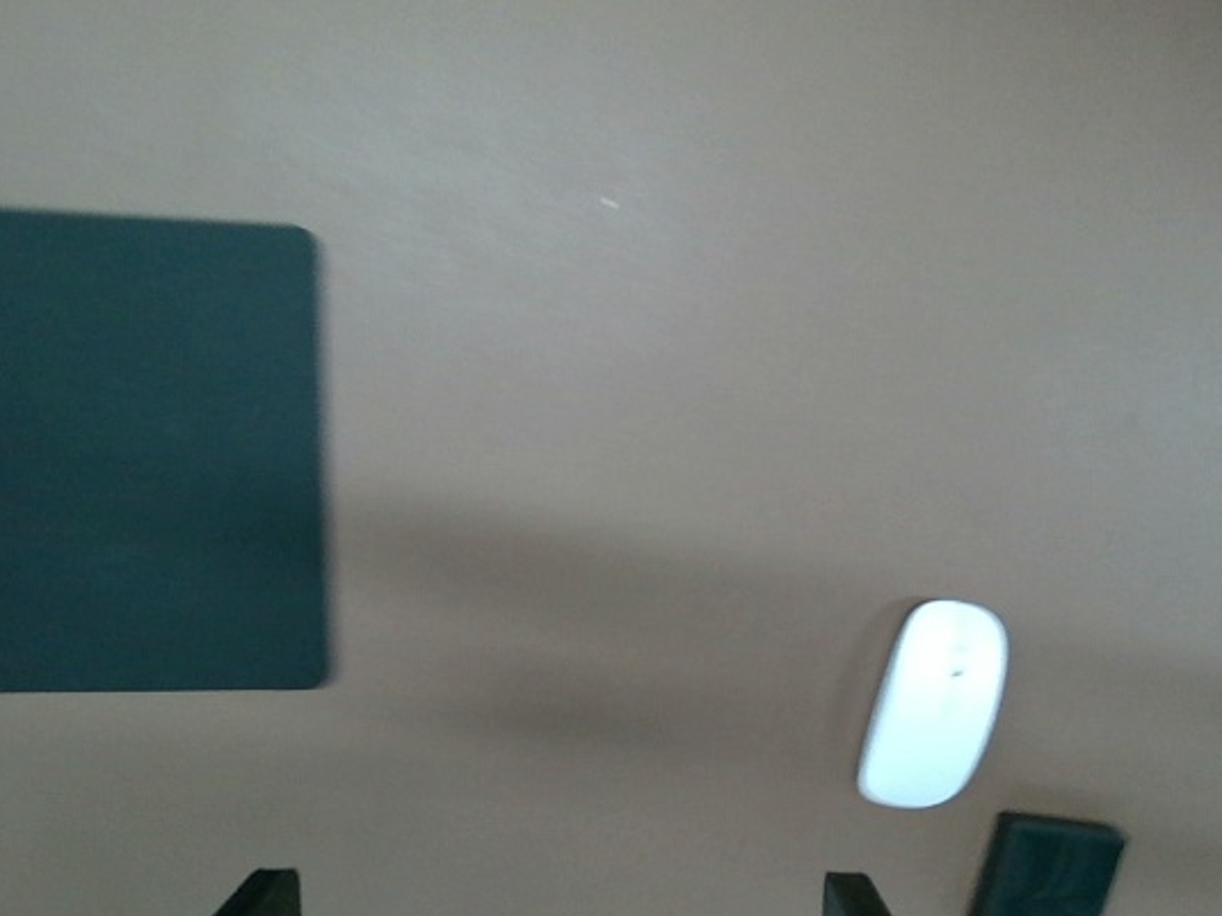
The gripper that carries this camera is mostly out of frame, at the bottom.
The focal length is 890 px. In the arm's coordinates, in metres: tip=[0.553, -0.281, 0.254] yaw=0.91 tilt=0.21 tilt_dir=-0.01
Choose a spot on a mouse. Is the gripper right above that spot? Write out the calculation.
Mouse: pixel (935, 702)
Going straight down, the gripper lands at: (524, 550)
Gap right in the image ≈ 0.199 m
Gap up in the image ≈ -0.081 m
Image right, in the arm's axes = (cos(yaw), sin(yaw)) = (cos(0.91), sin(0.91)) = (0.614, 0.790)
Image up, in the arm's axes = (-sin(yaw), cos(yaw)) = (-0.790, 0.614)
Move = gap right × image right + gap up × image up = 0.199 × (0.614, 0.790) + (-0.081) × (-0.790, 0.614) = (0.186, 0.107) m
Target = tip + move = (0.553, -0.281) + (0.186, 0.107) = (0.739, -0.174) m
Distance to move = √(0.186² + 0.107²) = 0.215 m
Lined up (within 0.02 m)? 0.215 ≥ 0.02, so no
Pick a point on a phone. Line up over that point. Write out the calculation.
Phone: pixel (1047, 887)
Going straight down, the gripper lands at: (524, 550)
Gap right in the image ≈ 0.280 m
Gap up in the image ≈ -0.204 m
Image right, in the arm's axes = (cos(yaw), sin(yaw)) = (cos(0.91), sin(0.91)) = (0.614, 0.790)
Image up, in the arm's axes = (-sin(yaw), cos(yaw)) = (-0.790, 0.614)
Move = gap right × image right + gap up × image up = 0.280 × (0.614, 0.790) + (-0.204) × (-0.790, 0.614) = (0.333, 0.096) m
Target = tip + move = (0.553, -0.281) + (0.333, 0.096) = (0.886, -0.185) m
Distance to move = √(0.333² + 0.096²) = 0.347 m
Already lined up (within 0.02 m)? 0.347 ≥ 0.02, so no
